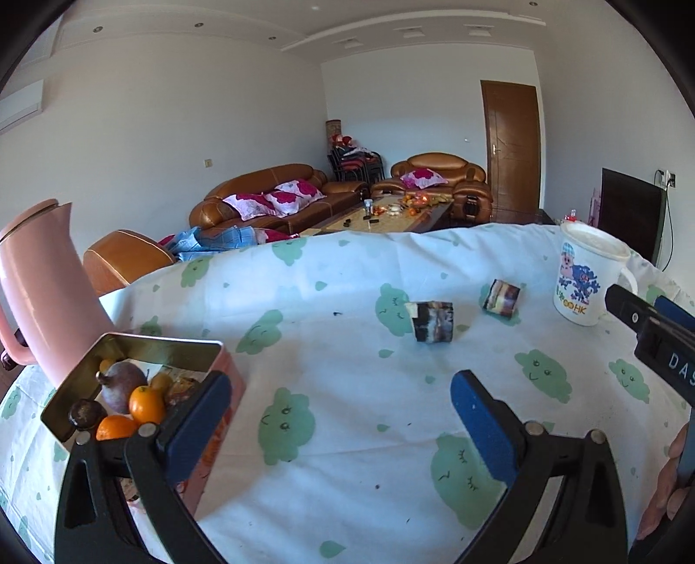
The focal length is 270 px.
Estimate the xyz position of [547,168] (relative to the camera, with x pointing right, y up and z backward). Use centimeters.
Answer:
(303.8, 187.3, -264.2)

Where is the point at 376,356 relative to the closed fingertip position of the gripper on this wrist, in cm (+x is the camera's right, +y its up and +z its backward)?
(3.3, -1.9, -10.1)

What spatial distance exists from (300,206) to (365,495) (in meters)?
2.650

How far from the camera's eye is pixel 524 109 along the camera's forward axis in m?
2.439

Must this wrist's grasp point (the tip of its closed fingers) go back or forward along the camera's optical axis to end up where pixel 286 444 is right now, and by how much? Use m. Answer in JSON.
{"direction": "forward", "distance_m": 0.032}

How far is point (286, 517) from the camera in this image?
0.376ft

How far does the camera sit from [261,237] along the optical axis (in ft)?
4.834

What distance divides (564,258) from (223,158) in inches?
122.34

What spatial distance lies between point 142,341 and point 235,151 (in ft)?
10.125

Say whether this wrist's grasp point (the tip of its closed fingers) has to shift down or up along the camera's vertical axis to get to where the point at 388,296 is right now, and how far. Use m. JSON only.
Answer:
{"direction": "up", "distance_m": 0.035}

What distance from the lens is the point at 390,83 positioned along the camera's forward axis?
3.133 metres

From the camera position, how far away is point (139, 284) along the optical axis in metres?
0.320

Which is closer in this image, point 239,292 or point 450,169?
point 239,292

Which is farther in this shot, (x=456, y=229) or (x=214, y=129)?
(x=214, y=129)

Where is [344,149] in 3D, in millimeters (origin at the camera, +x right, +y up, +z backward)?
(76, 2255, -3629)

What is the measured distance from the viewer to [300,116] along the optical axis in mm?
3325

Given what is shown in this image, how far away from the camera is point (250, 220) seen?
207.8cm

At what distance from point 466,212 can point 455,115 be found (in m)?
1.743

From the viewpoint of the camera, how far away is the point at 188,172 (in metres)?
2.143

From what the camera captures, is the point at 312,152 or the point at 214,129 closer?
the point at 214,129

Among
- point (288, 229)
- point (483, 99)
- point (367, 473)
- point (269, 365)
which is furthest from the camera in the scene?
point (483, 99)

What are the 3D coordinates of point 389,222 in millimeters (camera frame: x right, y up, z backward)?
(323, 480, -1651)

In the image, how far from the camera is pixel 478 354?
8.34 inches

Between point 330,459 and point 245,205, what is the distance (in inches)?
93.36

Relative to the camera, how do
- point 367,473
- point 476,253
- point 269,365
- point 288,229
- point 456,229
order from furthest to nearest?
point 288,229 > point 456,229 > point 476,253 > point 269,365 > point 367,473

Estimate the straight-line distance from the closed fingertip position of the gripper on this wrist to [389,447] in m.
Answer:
0.077
